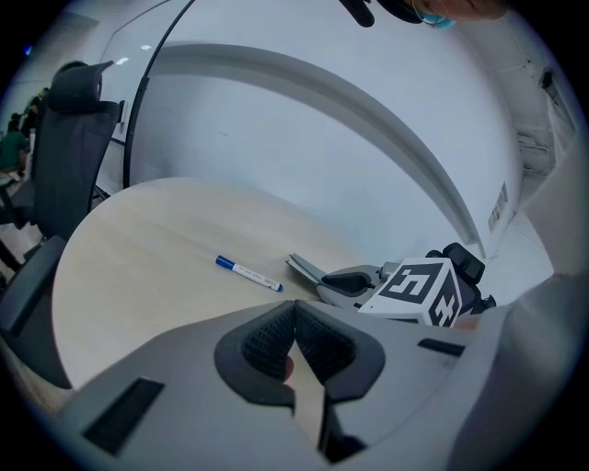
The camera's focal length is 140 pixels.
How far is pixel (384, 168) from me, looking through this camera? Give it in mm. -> 766
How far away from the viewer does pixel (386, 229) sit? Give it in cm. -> 95.4
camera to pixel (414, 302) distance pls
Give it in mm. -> 84
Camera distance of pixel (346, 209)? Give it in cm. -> 89.7
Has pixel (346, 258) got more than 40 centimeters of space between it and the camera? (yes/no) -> Yes
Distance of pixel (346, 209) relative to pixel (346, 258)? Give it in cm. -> 46.4
